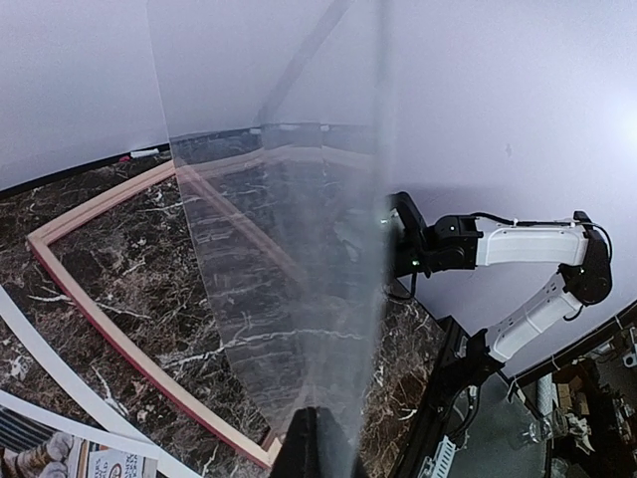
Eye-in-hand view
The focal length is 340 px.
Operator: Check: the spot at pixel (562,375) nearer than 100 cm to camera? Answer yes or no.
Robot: No
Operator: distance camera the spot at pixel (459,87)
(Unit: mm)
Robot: 640 mm
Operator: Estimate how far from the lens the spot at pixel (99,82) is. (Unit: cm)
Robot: 40.7 cm
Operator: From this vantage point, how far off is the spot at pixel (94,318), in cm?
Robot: 36.5 cm
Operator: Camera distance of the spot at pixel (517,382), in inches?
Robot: 30.6 in
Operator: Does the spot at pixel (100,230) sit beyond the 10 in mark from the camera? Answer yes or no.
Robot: Yes
